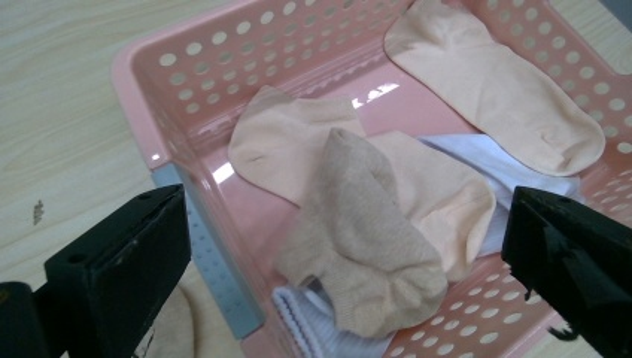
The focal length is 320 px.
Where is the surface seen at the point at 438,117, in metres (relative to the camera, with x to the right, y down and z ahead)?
(0.097, -0.049, 0.254)

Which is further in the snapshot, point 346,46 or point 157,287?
point 346,46

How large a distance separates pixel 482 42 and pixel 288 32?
0.578 ft

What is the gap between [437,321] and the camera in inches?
7.50

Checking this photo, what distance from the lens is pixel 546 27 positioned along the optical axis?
0.244 meters

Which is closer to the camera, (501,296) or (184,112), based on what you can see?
(501,296)

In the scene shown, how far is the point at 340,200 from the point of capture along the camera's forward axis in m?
0.190

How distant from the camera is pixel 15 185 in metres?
0.213

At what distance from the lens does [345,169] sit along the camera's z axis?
0.195 meters

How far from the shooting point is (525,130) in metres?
0.249

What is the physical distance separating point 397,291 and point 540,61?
0.220 meters

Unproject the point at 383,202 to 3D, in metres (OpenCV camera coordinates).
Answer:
(0.040, 0.014, 0.192)

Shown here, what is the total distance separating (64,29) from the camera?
0.252 meters

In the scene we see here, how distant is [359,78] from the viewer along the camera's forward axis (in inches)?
10.16

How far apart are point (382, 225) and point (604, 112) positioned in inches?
7.80

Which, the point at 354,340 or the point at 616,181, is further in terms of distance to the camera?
the point at 616,181

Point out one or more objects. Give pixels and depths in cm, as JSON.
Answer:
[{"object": "peach sock", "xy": [298, 145], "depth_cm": 23.0}, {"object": "grey label", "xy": [216, 261], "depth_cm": 13.0}, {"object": "tan sock", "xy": [358, 240], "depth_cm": 18.3}]
